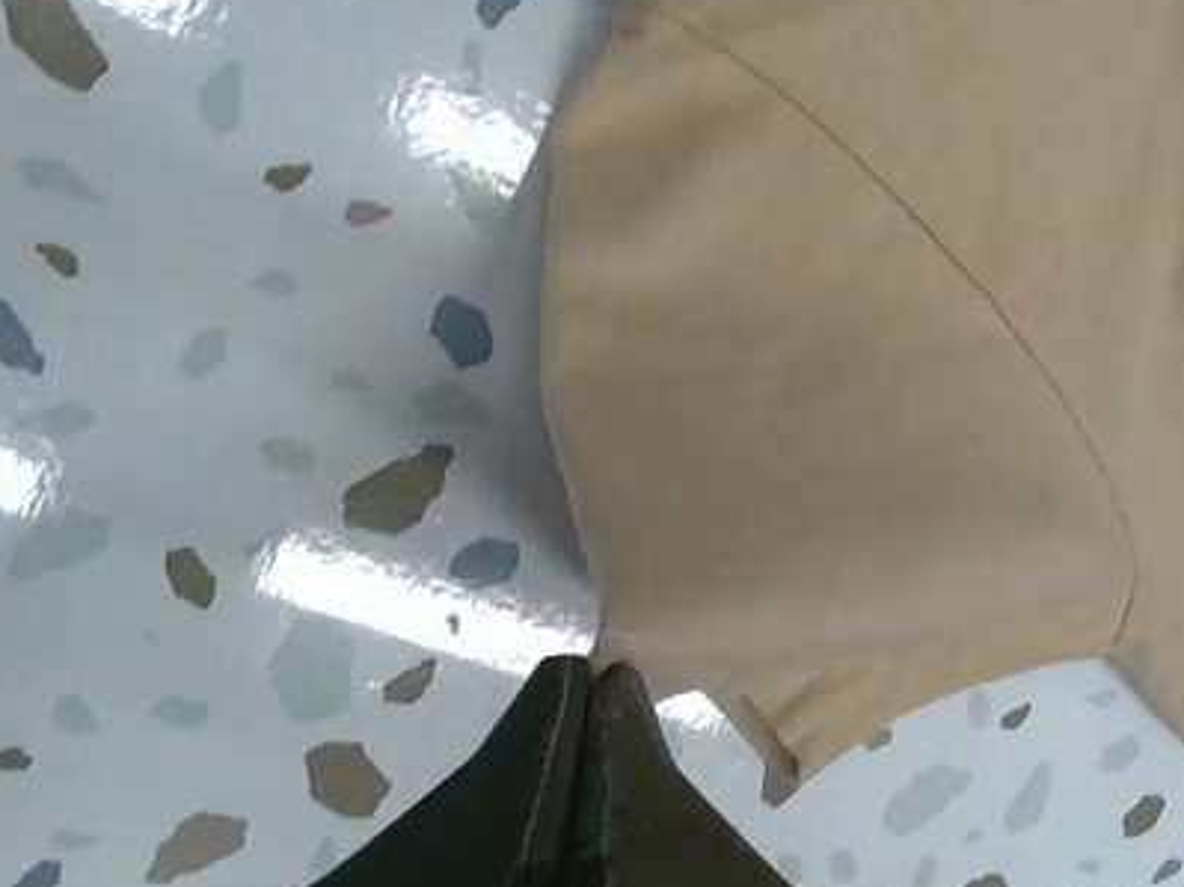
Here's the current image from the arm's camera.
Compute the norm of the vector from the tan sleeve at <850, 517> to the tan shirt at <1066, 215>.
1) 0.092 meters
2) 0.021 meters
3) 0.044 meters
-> 1
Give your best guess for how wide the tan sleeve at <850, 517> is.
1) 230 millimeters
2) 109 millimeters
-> 2
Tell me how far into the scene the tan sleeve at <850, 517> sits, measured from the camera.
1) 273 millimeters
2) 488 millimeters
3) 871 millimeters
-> 1
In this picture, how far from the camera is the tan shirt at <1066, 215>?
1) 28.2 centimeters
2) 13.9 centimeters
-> 1
